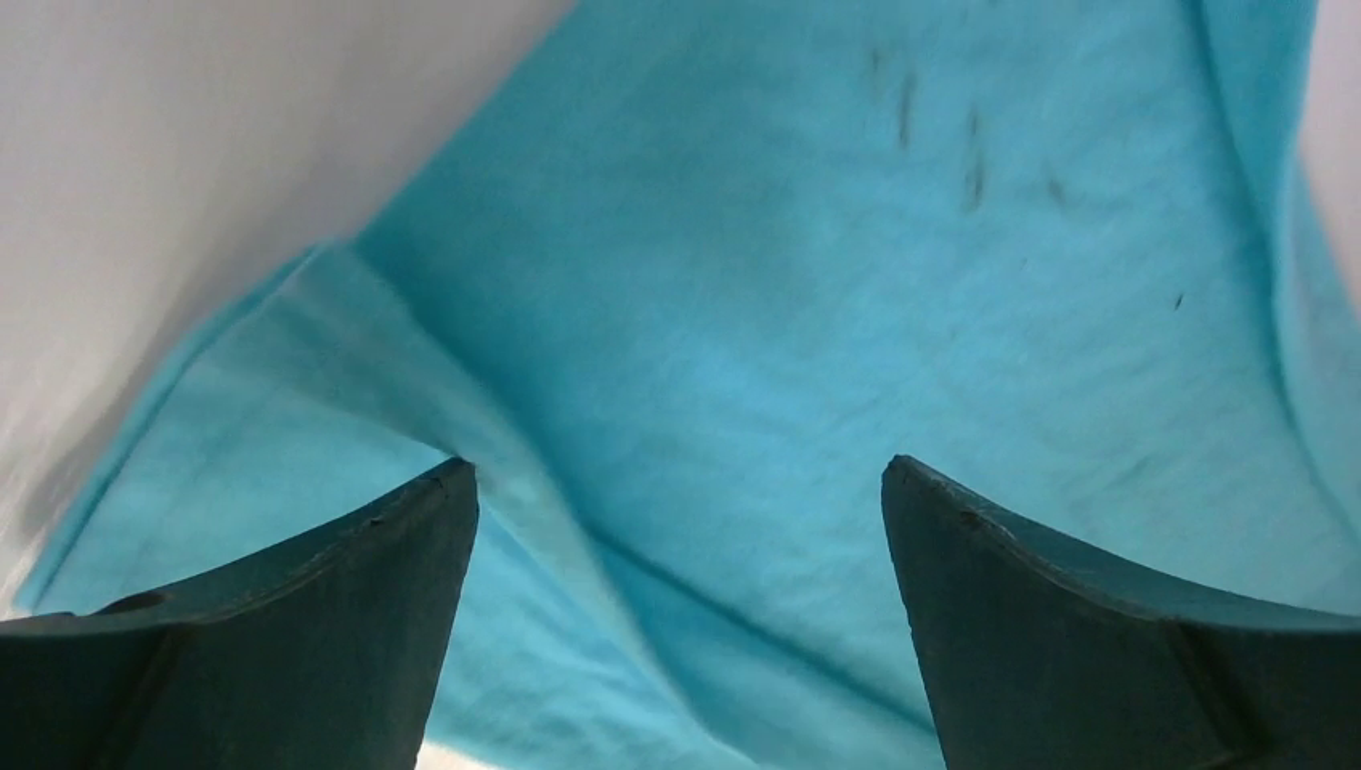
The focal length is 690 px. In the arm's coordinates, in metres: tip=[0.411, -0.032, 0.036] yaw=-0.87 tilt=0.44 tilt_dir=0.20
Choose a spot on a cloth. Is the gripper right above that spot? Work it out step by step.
Cloth: at (806, 239)
Where the gripper would land: (655, 416)
Gap right in the picture ≈ 0.035 m
Gap up in the picture ≈ 0.042 m
Picture right, in the arm's axes = (cos(yaw), sin(yaw)) = (cos(-0.87), sin(-0.87)) = (0.645, -0.764)
Picture up, in the arm's axes = (-sin(yaw), cos(yaw)) = (0.764, 0.645)
Move = gap right × picture right + gap up × picture up = 0.035 × (0.645, -0.764) + 0.042 × (0.764, 0.645) = (0.055, 0.000) m
New position = tip + move = (0.411, -0.032) + (0.055, 0.000) = (0.466, -0.032) m
Length of the move = √(0.055² + 0.000²) = 0.055 m
Lined up (within 0.02 m)? 0.055 ≥ 0.02, so no
